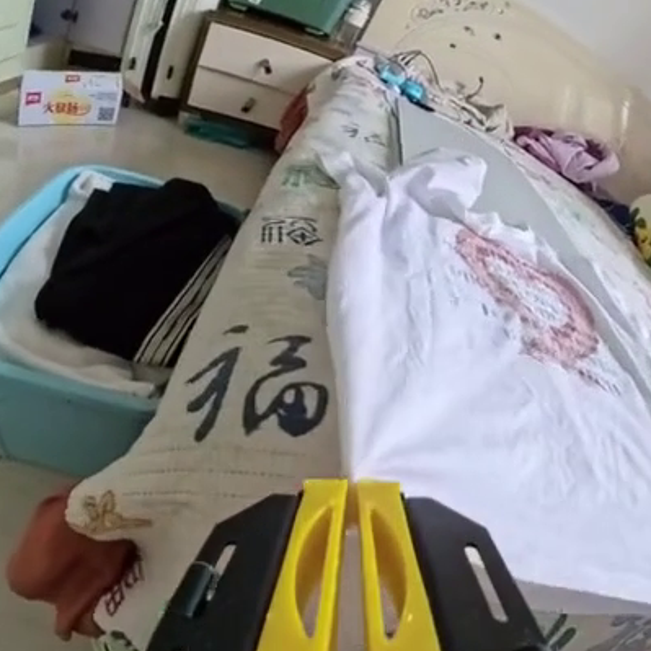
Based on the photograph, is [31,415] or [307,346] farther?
[31,415]

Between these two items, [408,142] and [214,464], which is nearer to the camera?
[214,464]

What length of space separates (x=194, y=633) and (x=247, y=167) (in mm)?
1822

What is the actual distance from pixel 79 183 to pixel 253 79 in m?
1.15

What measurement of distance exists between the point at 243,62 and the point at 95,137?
0.60 meters

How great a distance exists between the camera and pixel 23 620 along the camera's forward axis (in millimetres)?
449

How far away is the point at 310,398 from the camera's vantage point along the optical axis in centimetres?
30.2

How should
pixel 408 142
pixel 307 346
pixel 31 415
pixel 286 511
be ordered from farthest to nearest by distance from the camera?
pixel 408 142
pixel 31 415
pixel 307 346
pixel 286 511

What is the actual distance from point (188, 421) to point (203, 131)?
1.79m

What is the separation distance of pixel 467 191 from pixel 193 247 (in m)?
0.42

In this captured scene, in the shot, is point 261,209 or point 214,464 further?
point 261,209

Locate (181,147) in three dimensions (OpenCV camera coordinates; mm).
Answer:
(-537, -699, 1707)

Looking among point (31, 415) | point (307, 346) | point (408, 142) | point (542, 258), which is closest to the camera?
point (307, 346)

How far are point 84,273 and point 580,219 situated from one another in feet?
4.70

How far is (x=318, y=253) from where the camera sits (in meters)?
0.47

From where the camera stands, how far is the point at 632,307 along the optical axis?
927 mm

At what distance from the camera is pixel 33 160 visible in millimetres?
1333

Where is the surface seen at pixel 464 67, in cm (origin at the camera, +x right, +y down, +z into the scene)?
(60.6, -124.6, 200.0)

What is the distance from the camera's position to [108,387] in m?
0.53

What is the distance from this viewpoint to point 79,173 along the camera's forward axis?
828 mm

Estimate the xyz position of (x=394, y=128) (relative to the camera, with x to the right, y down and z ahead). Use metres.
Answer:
(0.160, -0.498, 1.119)

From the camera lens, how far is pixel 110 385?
52.7cm

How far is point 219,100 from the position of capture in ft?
5.82
